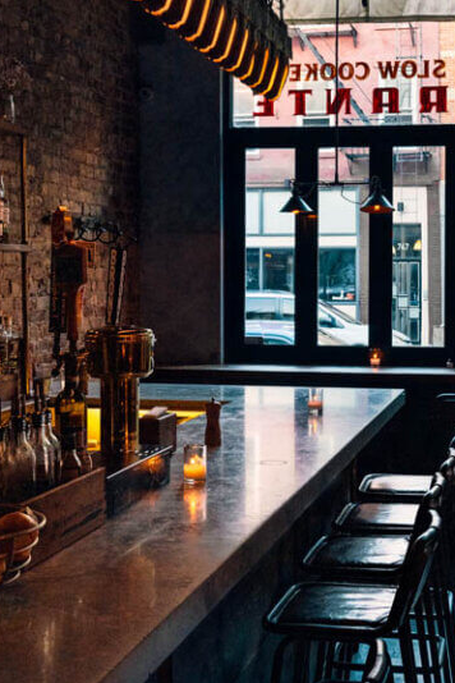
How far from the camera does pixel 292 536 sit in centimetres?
385

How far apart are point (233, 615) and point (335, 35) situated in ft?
16.7

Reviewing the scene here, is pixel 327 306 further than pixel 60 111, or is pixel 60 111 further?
pixel 327 306

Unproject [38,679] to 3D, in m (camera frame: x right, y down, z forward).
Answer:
(-0.25, 0.45, 1.48)

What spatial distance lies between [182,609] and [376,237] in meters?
5.48

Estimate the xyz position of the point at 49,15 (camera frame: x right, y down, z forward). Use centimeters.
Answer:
(-97, -177, 574)

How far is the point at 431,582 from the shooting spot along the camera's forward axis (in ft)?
12.5

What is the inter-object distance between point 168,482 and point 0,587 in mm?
991

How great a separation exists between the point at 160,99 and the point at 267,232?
1.15 meters

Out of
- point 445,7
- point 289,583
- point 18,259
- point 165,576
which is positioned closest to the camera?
point 165,576

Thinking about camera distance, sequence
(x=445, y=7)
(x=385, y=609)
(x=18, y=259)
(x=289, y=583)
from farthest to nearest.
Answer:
1. (x=445, y=7)
2. (x=18, y=259)
3. (x=289, y=583)
4. (x=385, y=609)

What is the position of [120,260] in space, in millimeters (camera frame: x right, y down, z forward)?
(-280, -215, 2810)

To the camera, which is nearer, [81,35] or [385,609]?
[385,609]

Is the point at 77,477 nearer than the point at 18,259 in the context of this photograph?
Yes

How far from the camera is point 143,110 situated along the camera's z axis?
280 inches

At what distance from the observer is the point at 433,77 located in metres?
6.88

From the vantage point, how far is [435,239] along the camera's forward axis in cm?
693

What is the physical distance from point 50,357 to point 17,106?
1.33 m

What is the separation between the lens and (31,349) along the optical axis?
5611 mm

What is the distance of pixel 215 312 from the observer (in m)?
7.13

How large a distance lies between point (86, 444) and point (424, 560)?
33.9 inches

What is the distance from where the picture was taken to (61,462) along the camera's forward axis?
7.56 feet

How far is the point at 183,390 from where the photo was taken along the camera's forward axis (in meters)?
4.99
